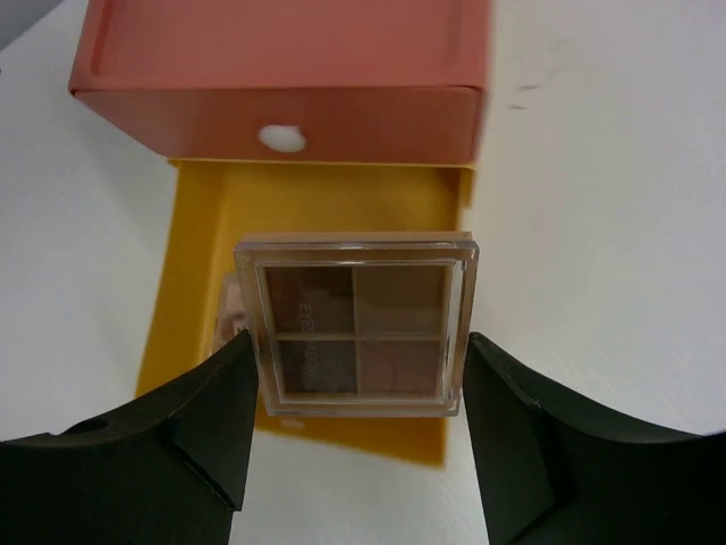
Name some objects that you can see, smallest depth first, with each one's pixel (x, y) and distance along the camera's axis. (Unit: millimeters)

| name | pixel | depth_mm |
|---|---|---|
| red box | [332, 81] | 175 |
| yellow box | [217, 203] | 321 |

